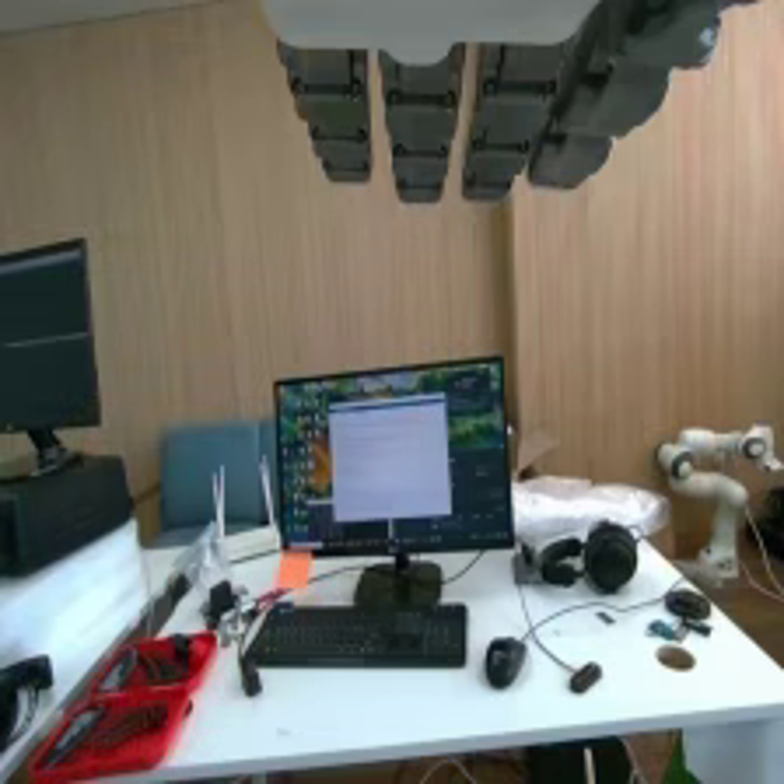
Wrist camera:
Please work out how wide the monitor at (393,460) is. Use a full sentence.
The width across the monitor at (393,460) works out to 0.52 meters.
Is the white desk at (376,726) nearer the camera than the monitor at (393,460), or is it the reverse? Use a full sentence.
In the comparison between the white desk at (376,726) and the monitor at (393,460), the closer to the camera is the white desk.
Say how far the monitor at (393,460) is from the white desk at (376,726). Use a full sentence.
In the real scene, the monitor at (393,460) and the white desk at (376,726) are separated by 0.43 meters, point to point.
